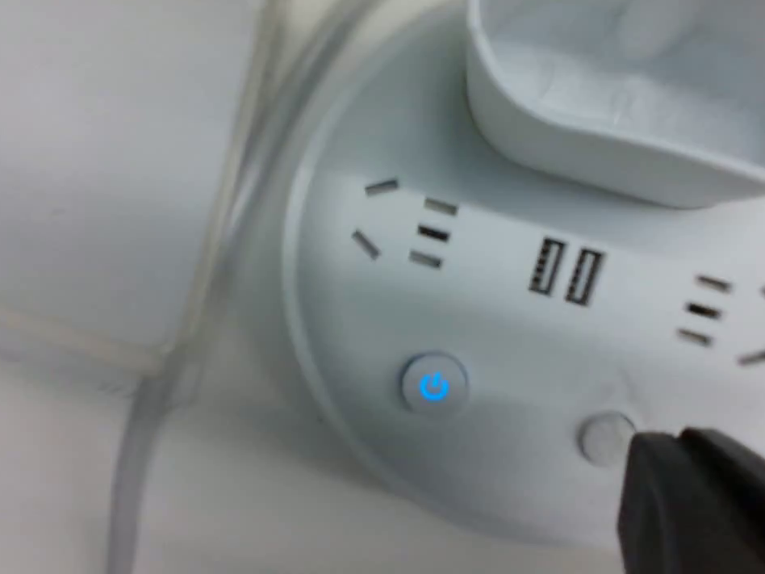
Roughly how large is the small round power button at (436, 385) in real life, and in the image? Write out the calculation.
Actual size ≈ 1.5 cm
Edge pixels: (401, 385), (467, 385)
Apparent size = 467 − 401 = 66 px
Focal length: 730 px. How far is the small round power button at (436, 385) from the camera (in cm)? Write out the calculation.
Depth = focal length × actual size ÷ apparent size = 730 × 1.5 ÷ 66 = 16.6 cm
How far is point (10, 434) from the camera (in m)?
0.21
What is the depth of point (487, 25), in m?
0.16
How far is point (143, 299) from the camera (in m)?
0.16
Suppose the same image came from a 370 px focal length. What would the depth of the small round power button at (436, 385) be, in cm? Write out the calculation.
Depth = focal length × actual size ÷ apparent size = 370 × 1.5 ÷ 66 = 8.4 cm
